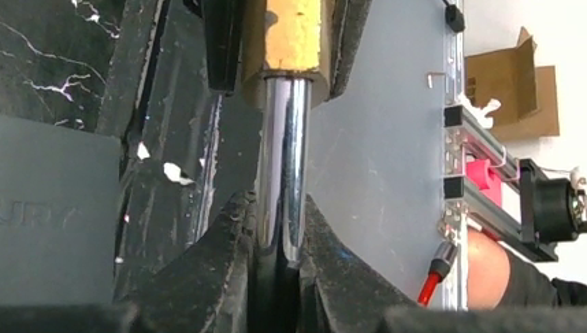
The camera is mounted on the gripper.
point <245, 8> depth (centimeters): 12
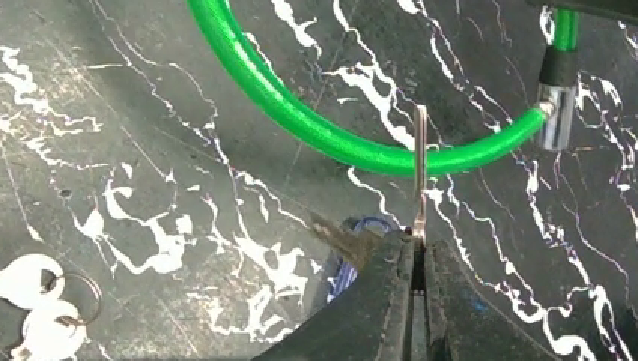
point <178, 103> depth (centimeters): 28
